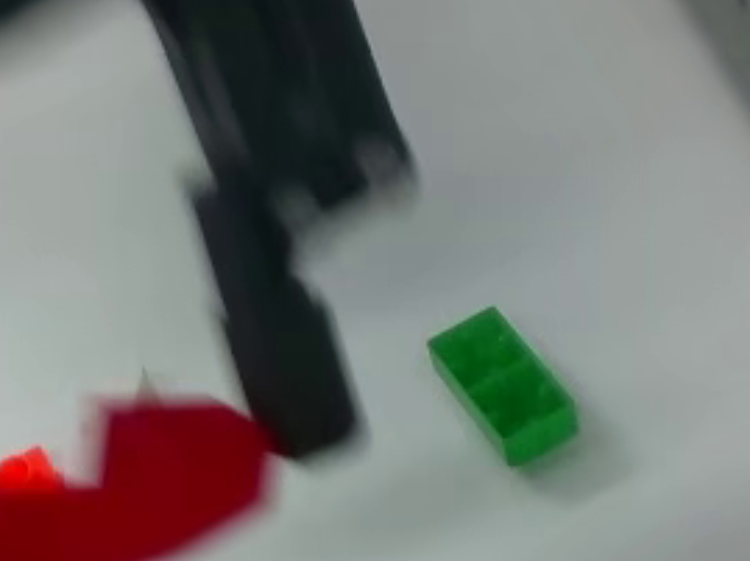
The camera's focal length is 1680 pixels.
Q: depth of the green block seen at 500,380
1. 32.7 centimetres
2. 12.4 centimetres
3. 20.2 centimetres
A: 1.
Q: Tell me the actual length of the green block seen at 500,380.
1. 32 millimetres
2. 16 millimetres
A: 1.
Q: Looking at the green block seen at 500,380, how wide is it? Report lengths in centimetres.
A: 1.6 centimetres
